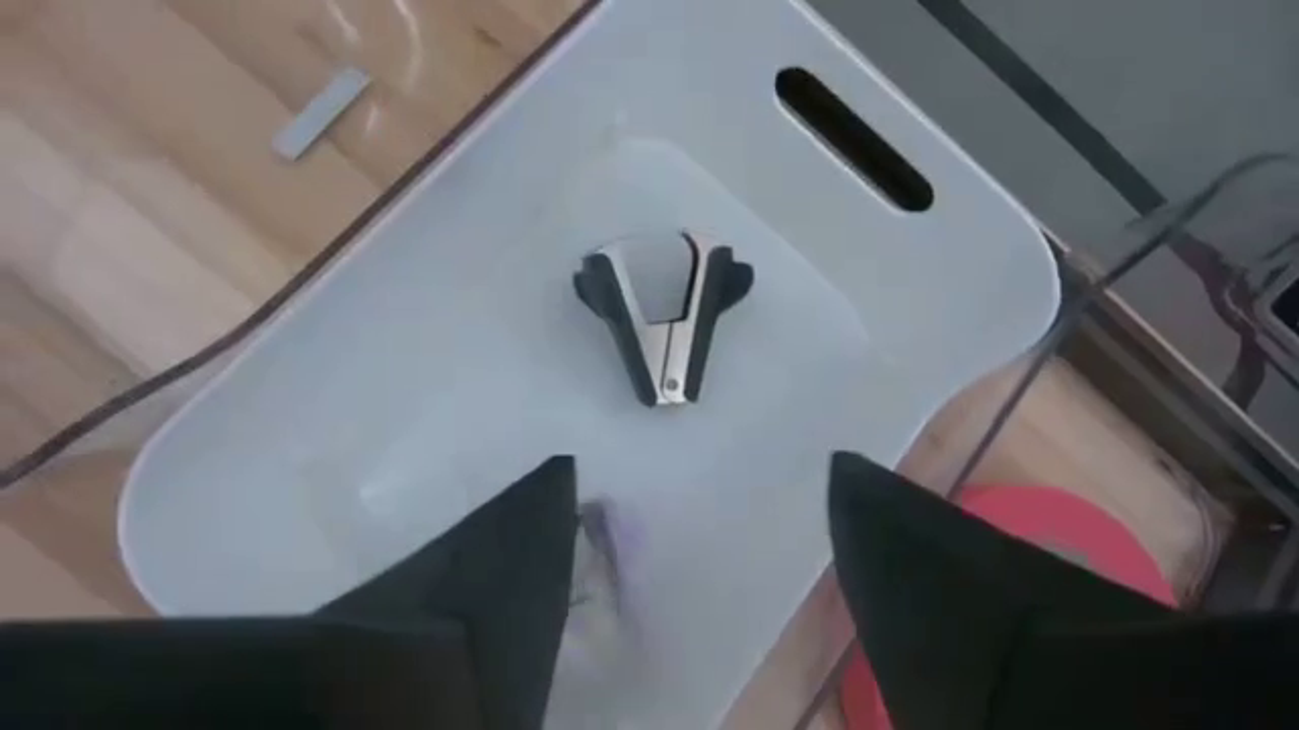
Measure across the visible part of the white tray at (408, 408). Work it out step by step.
Physical size ≈ 14.7 cm
Edge pixels: (386, 218), (801, 603)
Apparent size = √((801 − 386)² + (603 − 218)²) = 566 px
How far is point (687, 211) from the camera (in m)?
0.23
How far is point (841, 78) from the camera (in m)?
0.18
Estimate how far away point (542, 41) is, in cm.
24.0
